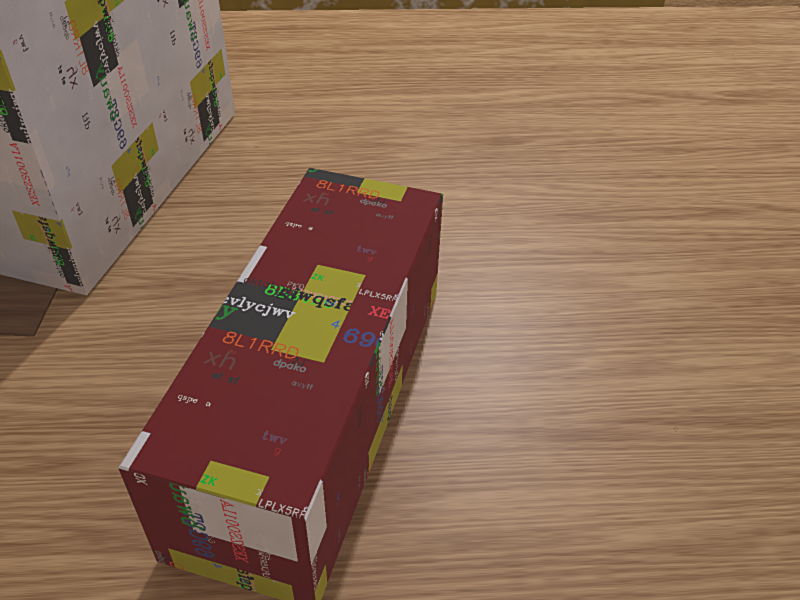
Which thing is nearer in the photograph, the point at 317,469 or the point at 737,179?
the point at 317,469

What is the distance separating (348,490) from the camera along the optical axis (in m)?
0.340

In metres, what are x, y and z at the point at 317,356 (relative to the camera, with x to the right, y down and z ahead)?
(-0.034, 0.023, 0.331)

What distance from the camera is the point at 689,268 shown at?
1.581 ft

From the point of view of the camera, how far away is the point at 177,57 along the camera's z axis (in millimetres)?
492

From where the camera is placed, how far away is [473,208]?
0.518 metres

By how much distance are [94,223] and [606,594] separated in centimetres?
32.2

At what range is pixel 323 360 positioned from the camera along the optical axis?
0.330 meters

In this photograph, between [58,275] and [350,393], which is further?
[58,275]

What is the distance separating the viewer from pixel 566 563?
13.70 inches

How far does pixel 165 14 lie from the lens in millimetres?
469

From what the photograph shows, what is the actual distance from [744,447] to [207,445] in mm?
257

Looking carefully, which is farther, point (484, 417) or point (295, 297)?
point (484, 417)

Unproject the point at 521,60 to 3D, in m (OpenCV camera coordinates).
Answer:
(0.098, -0.194, 0.653)

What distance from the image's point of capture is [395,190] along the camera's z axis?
0.410m

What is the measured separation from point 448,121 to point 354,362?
30.7 centimetres

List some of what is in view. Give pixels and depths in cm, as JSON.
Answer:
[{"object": "box", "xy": [290, 390], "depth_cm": 31.9}]

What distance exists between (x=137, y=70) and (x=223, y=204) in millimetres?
99
